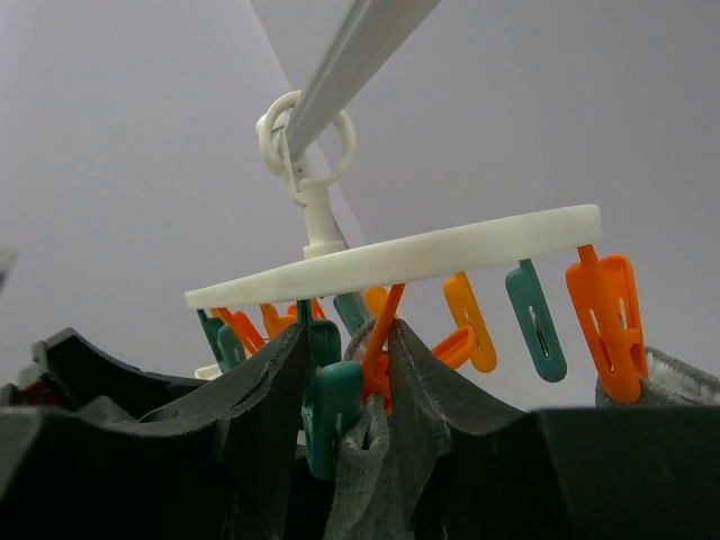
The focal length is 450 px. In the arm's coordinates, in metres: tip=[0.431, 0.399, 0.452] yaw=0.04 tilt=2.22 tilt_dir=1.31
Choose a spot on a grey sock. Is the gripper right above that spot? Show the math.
Grey sock: pixel (366, 473)
Going straight down, the gripper lands at: (364, 370)
Error right in the picture ≈ -0.008 m
Error up in the picture ≈ -0.025 m
Picture right, in the arm's axes = (cos(yaw), sin(yaw)) = (cos(0.04), sin(0.04)) = (0.999, 0.040)
Picture up, in the arm's axes = (-sin(yaw), cos(yaw)) = (-0.040, 0.999)
Move = error right · picture right + error up · picture up = -0.008 · (0.999, 0.040) + (-0.025) · (-0.040, 0.999) = (-0.007, -0.025) m
New position = tip + move = (0.431, 0.399) + (-0.007, -0.025) = (0.424, 0.374) m
Length of the move = √((-0.007)² + (-0.025)²) = 0.026 m
Lined up (within 0.02 m)? 0.026 ≥ 0.02, so no
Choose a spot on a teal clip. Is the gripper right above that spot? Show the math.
Teal clip: pixel (332, 411)
Going straight down, the gripper lands at: (364, 370)
Error right in the picture ≈ -0.013 m
Error up in the picture ≈ -0.014 m
Picture right, in the arm's axes = (cos(yaw), sin(yaw)) = (cos(0.04), sin(0.04)) = (0.999, 0.040)
Picture up, in the arm's axes = (-sin(yaw), cos(yaw)) = (-0.040, 0.999)
Move = error right · picture right + error up · picture up = -0.013 · (0.999, 0.040) + (-0.014) · (-0.040, 0.999) = (-0.012, -0.015) m
New position = tip + move = (0.431, 0.399) + (-0.012, -0.015) = (0.419, 0.384) m
Length of the move = √((-0.012)² + (-0.015)²) = 0.019 m
Lined up (within 0.02 m)? 0.019 < 0.02, so yes
